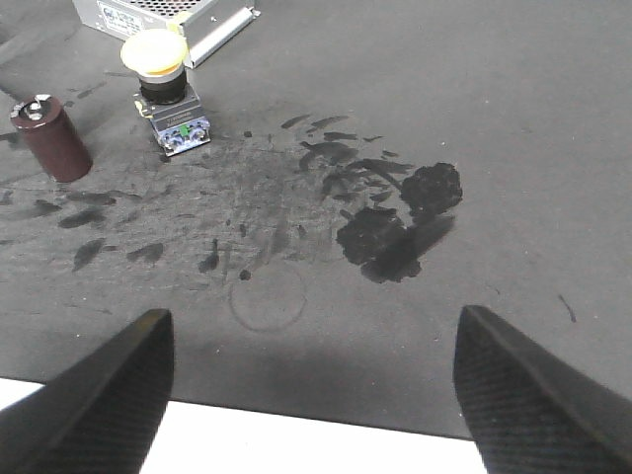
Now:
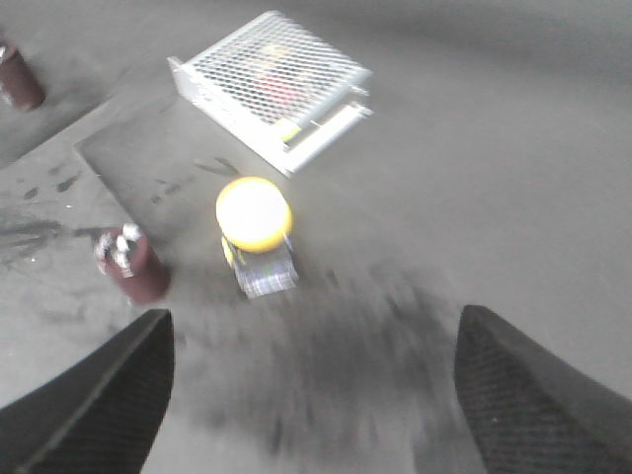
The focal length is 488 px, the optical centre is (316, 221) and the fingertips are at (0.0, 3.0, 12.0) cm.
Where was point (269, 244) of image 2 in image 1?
[172, 69]
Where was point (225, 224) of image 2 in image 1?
[132, 63]
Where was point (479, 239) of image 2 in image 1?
[373, 87]
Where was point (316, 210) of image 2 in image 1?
[225, 90]
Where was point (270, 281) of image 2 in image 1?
[187, 141]
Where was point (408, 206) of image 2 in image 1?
[308, 74]
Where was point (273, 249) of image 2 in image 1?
[179, 84]
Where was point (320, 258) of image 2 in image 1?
[236, 124]
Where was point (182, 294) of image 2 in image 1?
[105, 168]
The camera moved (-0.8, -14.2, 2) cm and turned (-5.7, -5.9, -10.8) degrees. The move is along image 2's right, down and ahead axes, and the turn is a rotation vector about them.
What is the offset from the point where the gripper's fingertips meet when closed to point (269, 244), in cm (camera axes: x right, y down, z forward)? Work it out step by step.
Same point in image 1: (172, 69)
Lens distortion: small
With the camera's turn undone = (172, 69) rotated by (5.7, 5.9, 10.8) degrees = (256, -2)
Shift in y = -2 - 244 = -246 px
Pixels from centre = -2 - 221 = -223 px
Depth = (focal length * move down - pixels from centre * move ahead) / shift = (488 * (-14.2) - (-223) * 2) / (-246) = (-6929.6 - (-446)) / (-246) = -6483.6 / (-246) = 26.4 cm
Right of the camera = (x - centre x) * depth / focal length = (269 - 316) * 26.4 / 488 = -2.5 cm
Down from the camera = (y - centre y) * depth / focal length = (244 - 221) * 26.4 / 488 = 1.2 cm
From the fingertips = (right, down, depth) - fingertips = (-2.5, 1.2, 26.4) - (0.0, 3.0, 12.0) = (-2.5, -1.8, 14.4) cm
Between the fingers? no
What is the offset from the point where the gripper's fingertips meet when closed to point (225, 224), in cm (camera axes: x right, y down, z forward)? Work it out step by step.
Same point in image 1: (132, 63)
Lens distortion: small
With the camera's turn undone = (132, 63) rotated by (5.7, 5.9, 10.8) degrees = (218, -15)
Shift in y = -15 - 224 = -239 px
Pixels from centre = -15 - 221 = -236 px
Depth = (focal length * move down - pixels from centre * move ahead) / shift = (488 * (-14.2) - (-236) * 2) / (-239) = (-6929.6 - (-472)) / (-239) = -6457.6 / (-239) = 27.0 cm
Right of the camera = (x - centre x) * depth / focal length = (225 - 316) * 27.0 / 488 = -5.0 cm
Down from the camera = (y - centre y) * depth / focal length = (224 - 221) * 27.0 / 488 = 0.2 cm
From the fingertips = (right, down, depth) - fingertips = (-5.0, 0.2, 27.0) - (0.0, 3.0, 12.0) = (-5.0, -2.8, 15.0) cm
Between the fingers? no
